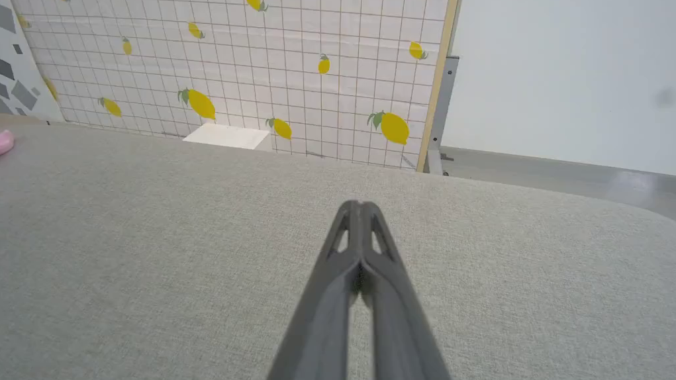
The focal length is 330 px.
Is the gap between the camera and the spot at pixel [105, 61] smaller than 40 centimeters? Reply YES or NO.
NO
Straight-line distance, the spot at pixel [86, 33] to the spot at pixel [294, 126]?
66.6 centimeters
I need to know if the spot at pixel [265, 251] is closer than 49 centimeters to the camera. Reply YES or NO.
YES
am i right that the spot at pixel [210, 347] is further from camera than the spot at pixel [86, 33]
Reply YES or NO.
NO
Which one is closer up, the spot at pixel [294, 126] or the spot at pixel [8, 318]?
The spot at pixel [8, 318]
